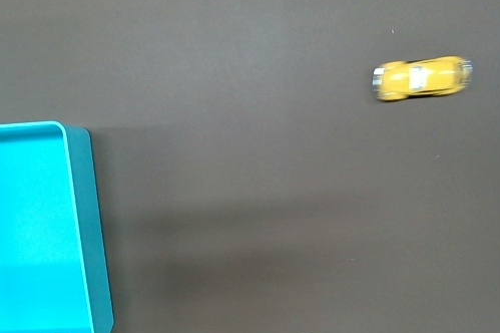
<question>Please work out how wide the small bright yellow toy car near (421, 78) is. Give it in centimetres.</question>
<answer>Around 4 centimetres</answer>
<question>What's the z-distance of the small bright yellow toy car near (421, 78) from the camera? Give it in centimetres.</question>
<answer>Around 50 centimetres</answer>
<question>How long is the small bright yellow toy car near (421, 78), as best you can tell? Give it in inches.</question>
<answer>Around 5 inches</answer>
